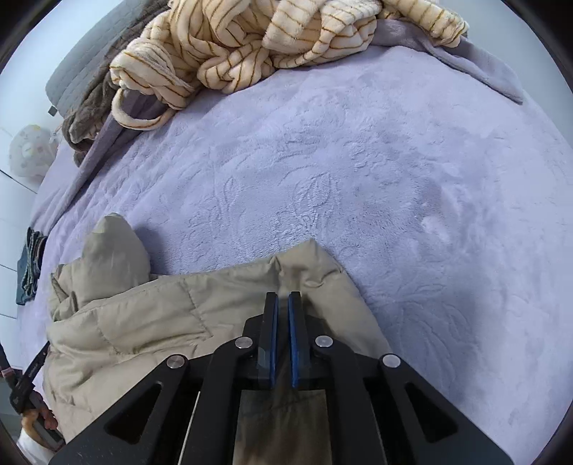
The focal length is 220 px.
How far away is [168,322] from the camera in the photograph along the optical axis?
113mm

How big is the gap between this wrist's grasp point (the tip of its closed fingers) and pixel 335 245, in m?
0.050

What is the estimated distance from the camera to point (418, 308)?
0.111 metres

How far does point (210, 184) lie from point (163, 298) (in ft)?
0.374

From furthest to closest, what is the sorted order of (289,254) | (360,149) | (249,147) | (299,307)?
(249,147)
(360,149)
(289,254)
(299,307)

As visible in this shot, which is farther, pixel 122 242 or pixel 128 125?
pixel 128 125

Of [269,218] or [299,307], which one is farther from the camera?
[269,218]

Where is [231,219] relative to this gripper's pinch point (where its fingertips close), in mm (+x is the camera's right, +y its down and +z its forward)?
(-39, -56, 38)

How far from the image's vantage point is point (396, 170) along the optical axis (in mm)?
138

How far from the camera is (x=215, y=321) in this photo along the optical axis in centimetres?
11.7

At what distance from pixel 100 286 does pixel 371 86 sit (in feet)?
0.988

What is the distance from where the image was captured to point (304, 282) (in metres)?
0.116

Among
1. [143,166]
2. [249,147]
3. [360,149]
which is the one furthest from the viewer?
[143,166]

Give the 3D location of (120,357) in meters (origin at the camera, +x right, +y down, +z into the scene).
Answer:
(-0.120, 0.085, 0.116)

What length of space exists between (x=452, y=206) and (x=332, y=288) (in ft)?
0.347

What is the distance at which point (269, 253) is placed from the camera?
0.149 meters

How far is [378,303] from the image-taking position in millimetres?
120

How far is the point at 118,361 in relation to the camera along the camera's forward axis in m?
0.116

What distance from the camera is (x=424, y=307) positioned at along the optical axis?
0.361 feet

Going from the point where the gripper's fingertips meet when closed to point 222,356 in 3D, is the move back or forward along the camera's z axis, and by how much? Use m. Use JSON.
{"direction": "back", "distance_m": 0.062}

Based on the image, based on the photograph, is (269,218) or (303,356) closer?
(303,356)

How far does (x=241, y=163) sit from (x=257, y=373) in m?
0.168

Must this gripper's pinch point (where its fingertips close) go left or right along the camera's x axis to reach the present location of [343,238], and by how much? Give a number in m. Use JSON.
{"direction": "right", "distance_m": 0.039}

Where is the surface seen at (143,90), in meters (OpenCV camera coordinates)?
(-0.174, -0.197, 0.189)

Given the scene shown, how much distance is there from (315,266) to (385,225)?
0.058m

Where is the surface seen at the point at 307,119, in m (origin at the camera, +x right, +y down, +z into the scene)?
(0.025, -0.115, 0.180)

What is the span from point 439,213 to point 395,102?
11.7cm
